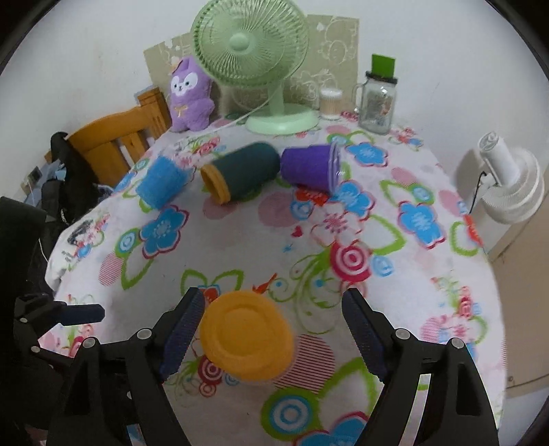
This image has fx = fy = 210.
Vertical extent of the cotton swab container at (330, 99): 7.5 centimetres
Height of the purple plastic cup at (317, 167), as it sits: 6.8 centimetres
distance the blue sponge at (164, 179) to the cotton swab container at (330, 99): 41.3 centimetres
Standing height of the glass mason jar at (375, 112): 13.1 centimetres
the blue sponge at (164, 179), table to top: 6.2 centimetres
